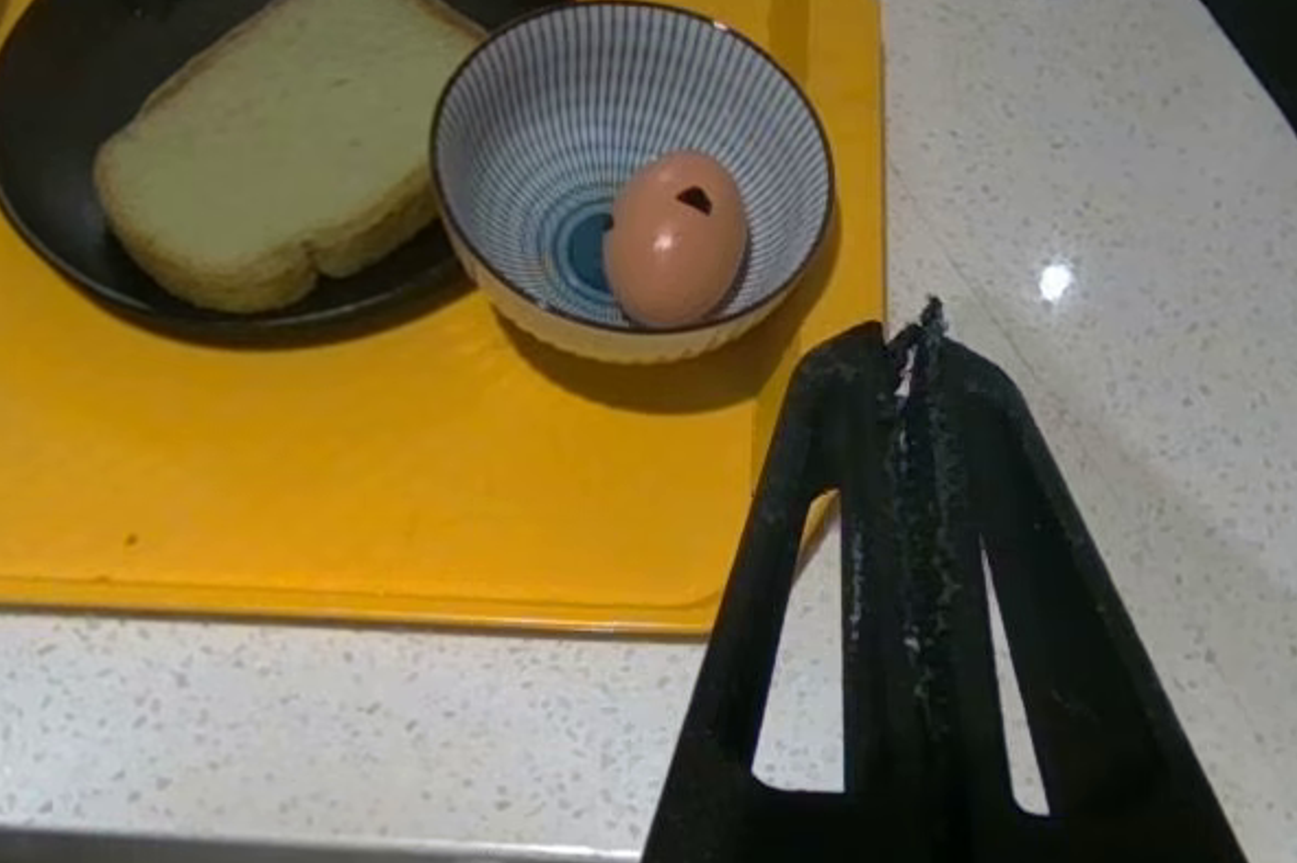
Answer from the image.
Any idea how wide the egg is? 0.041m
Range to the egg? 0.402m
